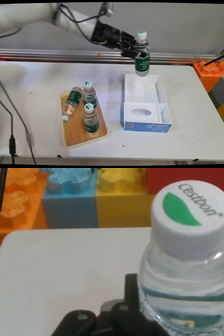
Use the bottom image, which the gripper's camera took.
the spot at (33, 176) z distance from camera: 101.3 cm.
the spot at (86, 287) distance from lens: 61.0 cm.
camera depth of the spot at (155, 171): 92.0 cm.
the spot at (130, 215) z distance from camera: 101.8 cm.
camera range to the spot at (92, 221): 103.3 cm.
